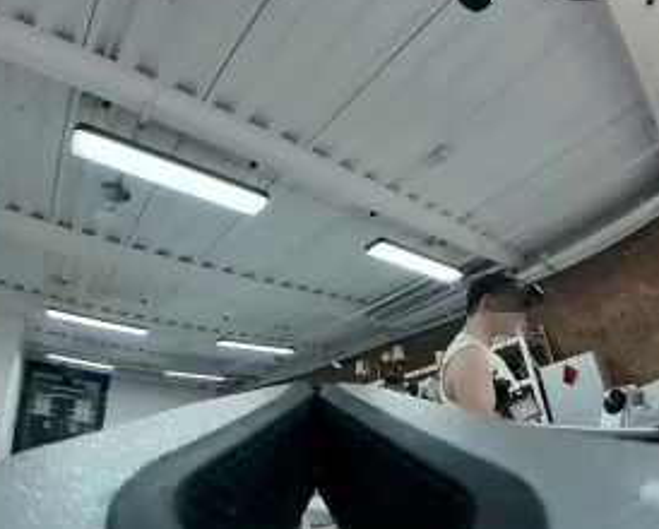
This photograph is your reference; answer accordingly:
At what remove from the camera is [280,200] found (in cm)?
285.9

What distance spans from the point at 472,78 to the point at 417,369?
3899 mm

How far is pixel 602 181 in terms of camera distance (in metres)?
3.036

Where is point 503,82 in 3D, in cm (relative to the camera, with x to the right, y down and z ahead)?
(112.5, -112.0, 200.1)

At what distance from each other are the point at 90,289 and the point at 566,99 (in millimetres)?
5273

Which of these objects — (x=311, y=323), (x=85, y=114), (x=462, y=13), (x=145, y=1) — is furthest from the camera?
(x=311, y=323)

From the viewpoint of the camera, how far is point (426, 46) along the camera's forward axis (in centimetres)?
175.1

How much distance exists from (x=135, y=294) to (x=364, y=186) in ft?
10.680

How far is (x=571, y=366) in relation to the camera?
305.8 cm

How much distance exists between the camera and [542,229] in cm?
374.3

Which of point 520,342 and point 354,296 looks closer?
point 520,342

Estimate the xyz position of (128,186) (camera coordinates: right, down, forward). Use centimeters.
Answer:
(-155.1, -57.1, 252.3)

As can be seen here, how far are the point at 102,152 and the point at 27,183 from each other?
4.518 ft

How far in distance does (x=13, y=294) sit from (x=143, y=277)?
2227 millimetres

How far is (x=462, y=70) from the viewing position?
1913mm

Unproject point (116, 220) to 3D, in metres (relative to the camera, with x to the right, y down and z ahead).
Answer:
(-1.868, -0.350, 2.884)

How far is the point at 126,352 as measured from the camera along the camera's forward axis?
18.350 feet

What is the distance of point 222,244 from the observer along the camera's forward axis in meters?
3.381

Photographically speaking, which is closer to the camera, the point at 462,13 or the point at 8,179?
the point at 462,13

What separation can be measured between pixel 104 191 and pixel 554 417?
4.094m

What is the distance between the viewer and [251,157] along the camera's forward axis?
216.9 cm

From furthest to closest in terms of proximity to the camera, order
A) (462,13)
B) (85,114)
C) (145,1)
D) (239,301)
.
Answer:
(239,301), (85,114), (462,13), (145,1)

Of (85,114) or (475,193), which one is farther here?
(475,193)
